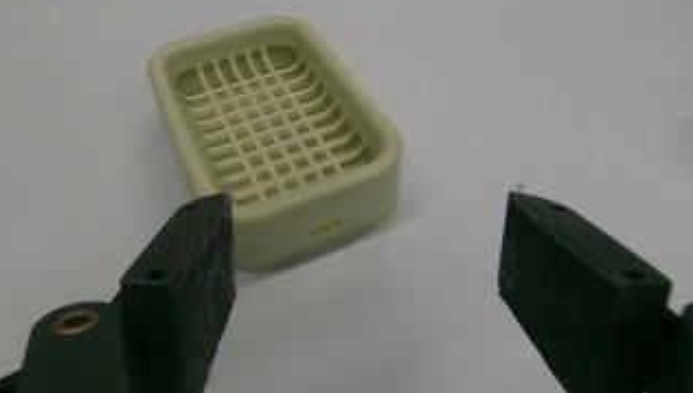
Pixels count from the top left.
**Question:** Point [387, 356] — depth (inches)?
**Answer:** about 6.7in

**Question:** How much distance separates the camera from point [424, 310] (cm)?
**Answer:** about 18.3cm

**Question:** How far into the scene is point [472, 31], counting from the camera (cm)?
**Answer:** about 30.2cm

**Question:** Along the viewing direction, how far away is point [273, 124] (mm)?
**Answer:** about 224mm

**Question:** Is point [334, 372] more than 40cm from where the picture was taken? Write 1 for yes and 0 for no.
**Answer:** 0

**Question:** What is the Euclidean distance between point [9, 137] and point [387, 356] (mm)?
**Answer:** about 216mm

